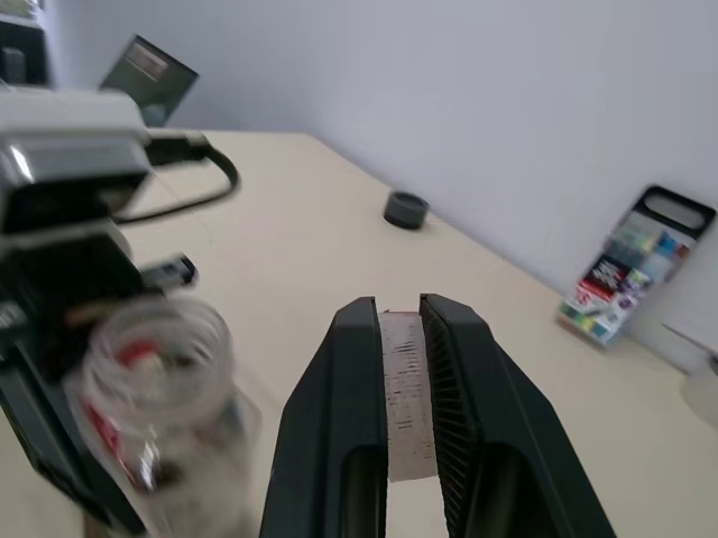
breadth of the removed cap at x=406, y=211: 6 centimeters
